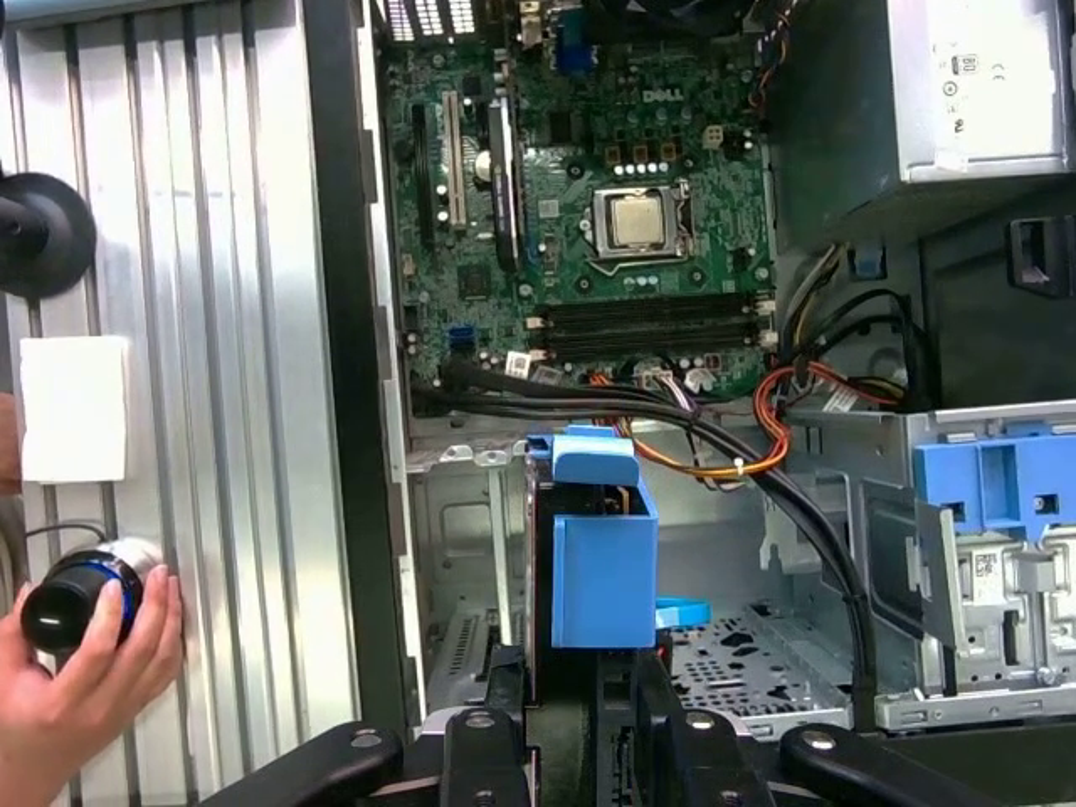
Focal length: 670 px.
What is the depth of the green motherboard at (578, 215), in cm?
44.1
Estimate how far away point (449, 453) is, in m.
0.30
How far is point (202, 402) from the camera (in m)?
0.45
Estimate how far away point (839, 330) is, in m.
0.45
